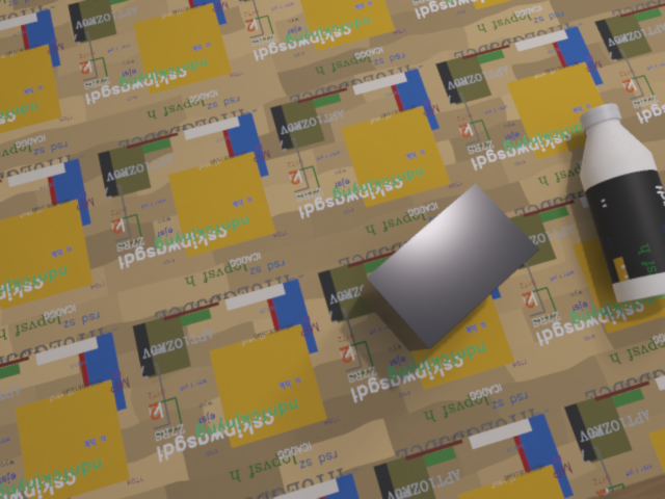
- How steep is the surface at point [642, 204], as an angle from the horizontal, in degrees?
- 12 deg
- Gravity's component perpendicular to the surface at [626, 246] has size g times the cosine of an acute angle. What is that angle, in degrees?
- 53 deg
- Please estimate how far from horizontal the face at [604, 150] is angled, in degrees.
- 48 deg
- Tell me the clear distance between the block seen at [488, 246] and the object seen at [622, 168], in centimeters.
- 8 cm
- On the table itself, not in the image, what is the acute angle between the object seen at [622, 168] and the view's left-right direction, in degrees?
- 80 deg
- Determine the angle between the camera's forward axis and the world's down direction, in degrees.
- 13 deg
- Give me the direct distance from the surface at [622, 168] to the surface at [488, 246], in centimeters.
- 15 cm
